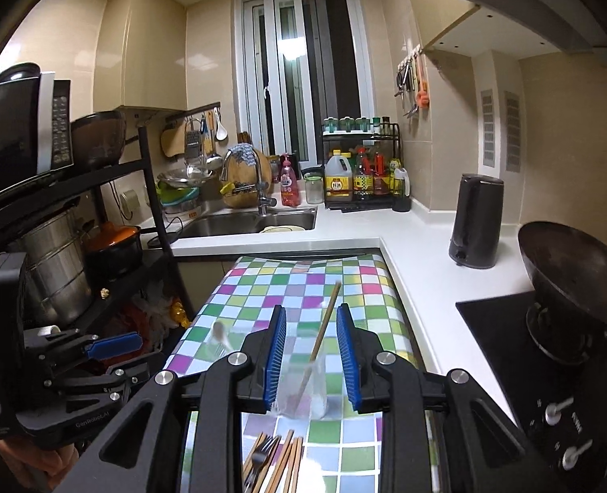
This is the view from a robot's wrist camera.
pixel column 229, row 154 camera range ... 1.029 meters.
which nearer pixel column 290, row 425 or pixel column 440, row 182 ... Pixel column 290, row 425.
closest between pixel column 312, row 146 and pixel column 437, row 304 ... Pixel column 437, row 304.
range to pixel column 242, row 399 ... 0.061 meters.
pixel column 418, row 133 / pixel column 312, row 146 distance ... 0.647 meters.
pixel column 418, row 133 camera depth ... 0.857 meters.
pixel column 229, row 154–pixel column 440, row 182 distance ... 0.898 meters.
